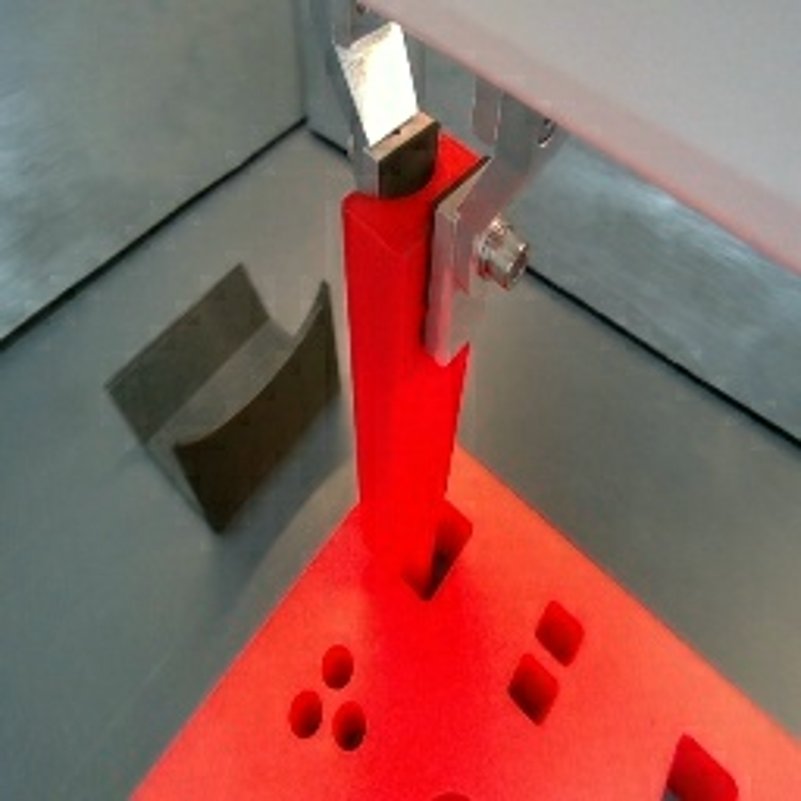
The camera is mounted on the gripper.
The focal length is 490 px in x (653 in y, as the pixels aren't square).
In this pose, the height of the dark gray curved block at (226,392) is 7 centimeters.
